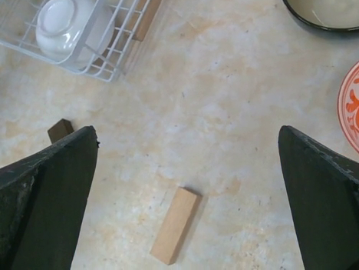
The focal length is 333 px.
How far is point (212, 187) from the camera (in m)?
0.361
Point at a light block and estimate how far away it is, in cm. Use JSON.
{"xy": [176, 226], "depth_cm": 34.6}
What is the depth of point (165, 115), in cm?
41.1
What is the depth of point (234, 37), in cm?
41.5
